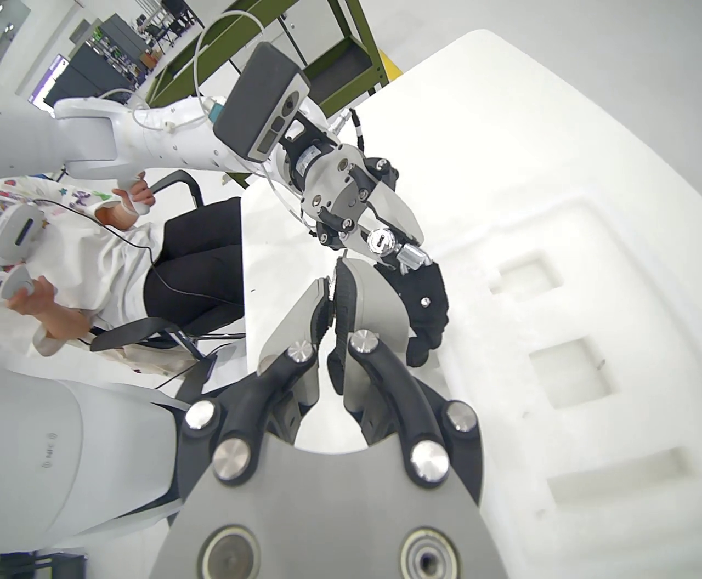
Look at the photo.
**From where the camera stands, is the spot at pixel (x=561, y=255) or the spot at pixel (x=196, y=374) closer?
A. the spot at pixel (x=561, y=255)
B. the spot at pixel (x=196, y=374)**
A

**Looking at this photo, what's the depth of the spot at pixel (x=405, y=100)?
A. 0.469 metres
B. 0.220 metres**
A

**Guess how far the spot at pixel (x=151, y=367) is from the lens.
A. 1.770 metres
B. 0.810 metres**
B

